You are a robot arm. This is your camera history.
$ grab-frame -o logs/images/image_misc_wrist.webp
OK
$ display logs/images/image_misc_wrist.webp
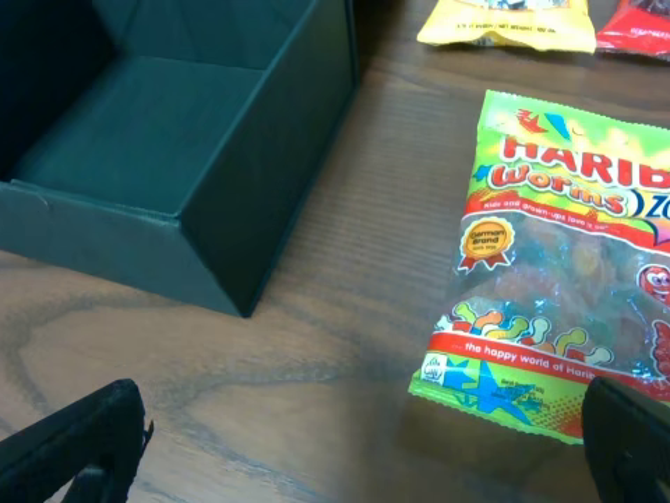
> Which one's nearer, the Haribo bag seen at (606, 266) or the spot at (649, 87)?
Haribo bag seen at (606, 266)
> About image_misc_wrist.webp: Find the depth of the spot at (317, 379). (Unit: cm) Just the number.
20.1
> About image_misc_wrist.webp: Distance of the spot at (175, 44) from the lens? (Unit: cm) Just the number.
32.9
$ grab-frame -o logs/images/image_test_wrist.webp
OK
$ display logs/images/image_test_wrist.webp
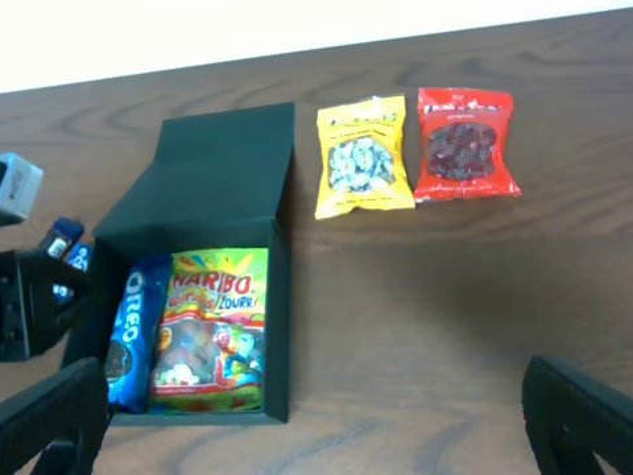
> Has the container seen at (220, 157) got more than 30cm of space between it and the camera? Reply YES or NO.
YES
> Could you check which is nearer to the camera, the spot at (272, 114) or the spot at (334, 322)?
spot at (334, 322)
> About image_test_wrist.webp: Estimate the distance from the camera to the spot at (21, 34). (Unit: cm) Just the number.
67.3
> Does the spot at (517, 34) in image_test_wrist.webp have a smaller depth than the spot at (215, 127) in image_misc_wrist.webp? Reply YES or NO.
NO
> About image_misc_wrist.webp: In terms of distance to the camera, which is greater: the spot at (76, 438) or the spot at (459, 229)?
spot at (459, 229)
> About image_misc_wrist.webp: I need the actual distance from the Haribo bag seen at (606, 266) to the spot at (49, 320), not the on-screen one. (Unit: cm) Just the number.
26.9
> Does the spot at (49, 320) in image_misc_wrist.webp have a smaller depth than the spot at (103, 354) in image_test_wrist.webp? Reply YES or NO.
YES
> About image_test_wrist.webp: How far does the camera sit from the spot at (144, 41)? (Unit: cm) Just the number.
67.4
